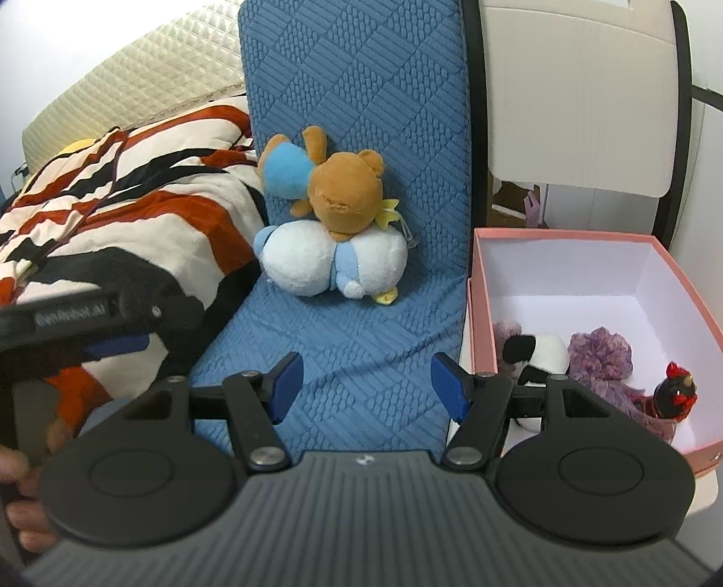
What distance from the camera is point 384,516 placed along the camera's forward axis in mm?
42

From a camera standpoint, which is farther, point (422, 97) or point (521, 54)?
point (422, 97)

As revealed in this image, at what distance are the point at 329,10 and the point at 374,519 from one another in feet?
1.801

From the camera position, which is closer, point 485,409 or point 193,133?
point 485,409

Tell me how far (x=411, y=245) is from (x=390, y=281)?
6.4cm

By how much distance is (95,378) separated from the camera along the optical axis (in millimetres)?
291

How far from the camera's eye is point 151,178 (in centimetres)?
64.0

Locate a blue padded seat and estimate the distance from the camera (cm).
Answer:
(353, 339), 47.2 cm

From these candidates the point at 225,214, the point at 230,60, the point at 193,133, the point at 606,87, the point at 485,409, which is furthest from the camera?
the point at 230,60

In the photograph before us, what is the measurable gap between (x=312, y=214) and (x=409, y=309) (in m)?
0.220

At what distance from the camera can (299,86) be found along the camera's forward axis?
18.02 inches

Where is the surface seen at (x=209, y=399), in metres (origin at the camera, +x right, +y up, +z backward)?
(-0.043, -0.033, -0.081)

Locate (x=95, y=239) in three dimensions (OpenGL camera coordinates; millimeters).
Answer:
(-516, 74, -486)

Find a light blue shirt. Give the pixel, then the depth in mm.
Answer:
(288, 171), 463 mm

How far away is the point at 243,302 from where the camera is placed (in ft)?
1.877

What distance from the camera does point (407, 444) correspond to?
0.334 metres

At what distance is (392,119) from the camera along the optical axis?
445 mm

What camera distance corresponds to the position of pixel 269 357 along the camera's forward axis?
461 mm

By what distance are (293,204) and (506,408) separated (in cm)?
50.4

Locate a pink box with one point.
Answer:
[479,316]
